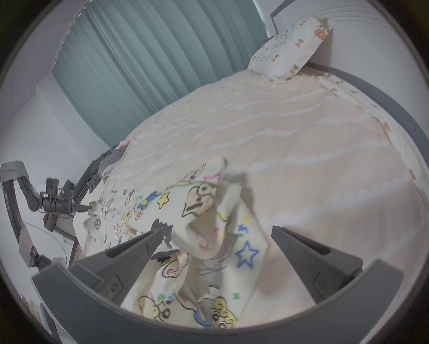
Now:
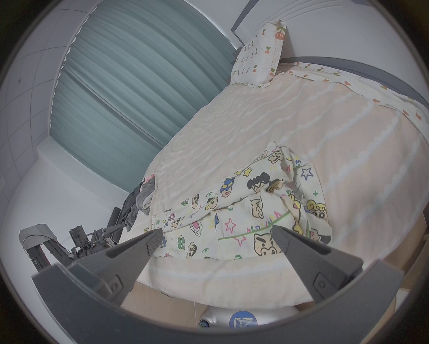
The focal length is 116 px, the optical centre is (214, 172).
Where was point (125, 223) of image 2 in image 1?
[89, 184]
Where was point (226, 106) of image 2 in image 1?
[225, 91]
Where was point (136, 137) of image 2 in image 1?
[132, 95]
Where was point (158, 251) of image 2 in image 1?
[93, 231]
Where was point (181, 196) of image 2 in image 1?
[128, 182]
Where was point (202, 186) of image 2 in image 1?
[145, 181]
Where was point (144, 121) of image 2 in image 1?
[144, 81]
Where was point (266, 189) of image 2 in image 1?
[160, 255]
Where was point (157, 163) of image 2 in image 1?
[141, 129]
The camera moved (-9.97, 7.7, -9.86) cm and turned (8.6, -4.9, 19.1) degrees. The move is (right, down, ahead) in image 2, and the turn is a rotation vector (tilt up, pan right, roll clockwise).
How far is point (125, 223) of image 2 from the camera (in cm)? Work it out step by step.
Match in image 1: (89, 184)
Lens distortion: too large to triangulate
Depth: about 77.5 cm
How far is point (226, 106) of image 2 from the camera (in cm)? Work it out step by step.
Match in image 1: (225, 91)
Lens distortion: too large to triangulate
Depth: about 66.8 cm
